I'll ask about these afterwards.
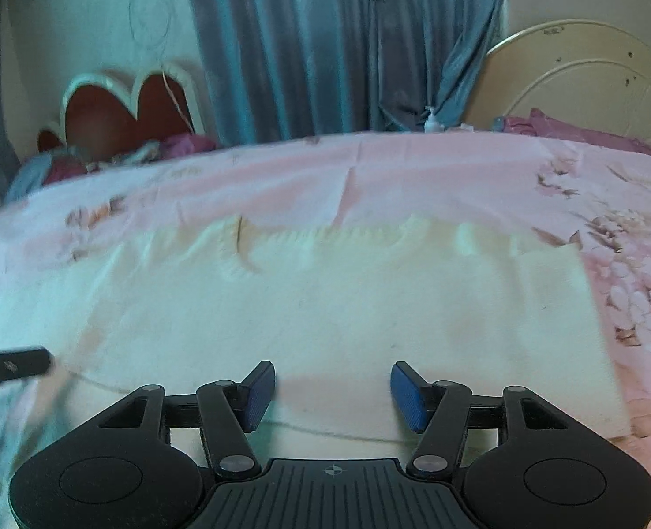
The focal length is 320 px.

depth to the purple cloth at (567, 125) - 1.12 m
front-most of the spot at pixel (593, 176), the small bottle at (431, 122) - the spot at pixel (593, 176)
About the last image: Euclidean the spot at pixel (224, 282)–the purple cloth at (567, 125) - 1.63 m
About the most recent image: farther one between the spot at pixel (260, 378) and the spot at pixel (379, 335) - the spot at pixel (379, 335)
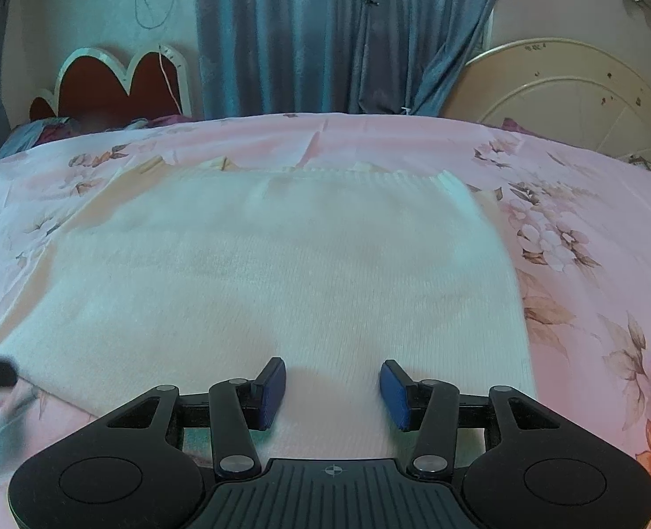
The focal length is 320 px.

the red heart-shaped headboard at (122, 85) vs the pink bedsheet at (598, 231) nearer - the pink bedsheet
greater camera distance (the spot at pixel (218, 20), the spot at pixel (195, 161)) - the spot at pixel (218, 20)
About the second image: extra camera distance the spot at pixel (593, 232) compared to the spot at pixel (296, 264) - 0.04 m
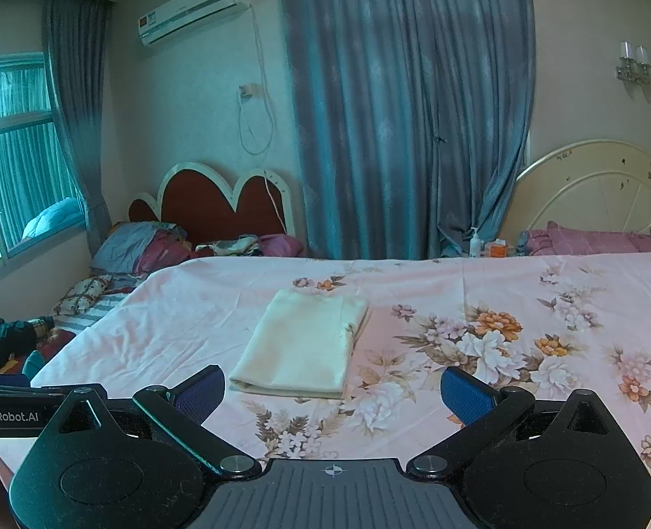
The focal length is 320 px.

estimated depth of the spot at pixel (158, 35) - 1.70 m
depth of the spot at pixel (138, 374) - 0.52 m
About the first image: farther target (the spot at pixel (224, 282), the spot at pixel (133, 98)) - the spot at pixel (133, 98)
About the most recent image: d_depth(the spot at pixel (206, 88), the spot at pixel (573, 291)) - 1.29 m
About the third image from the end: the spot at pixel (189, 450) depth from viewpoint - 0.12 m
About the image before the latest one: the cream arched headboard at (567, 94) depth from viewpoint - 1.15 m
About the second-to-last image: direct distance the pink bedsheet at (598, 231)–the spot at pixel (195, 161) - 0.46 m
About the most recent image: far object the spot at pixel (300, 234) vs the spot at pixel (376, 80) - the spot at pixel (300, 234)
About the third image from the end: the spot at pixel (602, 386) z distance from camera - 0.13 m
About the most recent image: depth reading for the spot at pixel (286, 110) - 1.85 m
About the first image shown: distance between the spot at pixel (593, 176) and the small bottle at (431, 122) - 1.04 m
